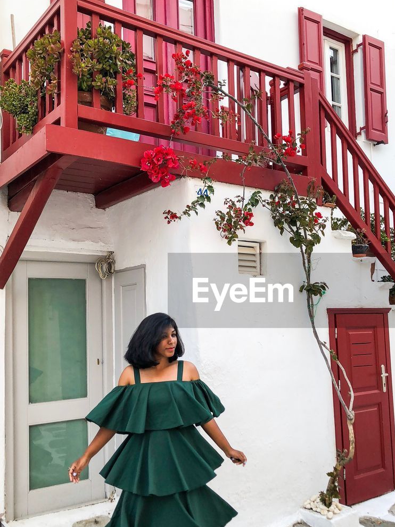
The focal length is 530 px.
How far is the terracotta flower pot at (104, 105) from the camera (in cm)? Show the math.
Edge pixels: (96, 93), (95, 133)
Real size ~ 27.5 cm
Size in pixels = sqrt((96 - 95)**2 + (133 - 93)**2) = 40 px
Depth = focal length * real size / size in pixels = 530 * 27.5 / 40 = 364.4 cm
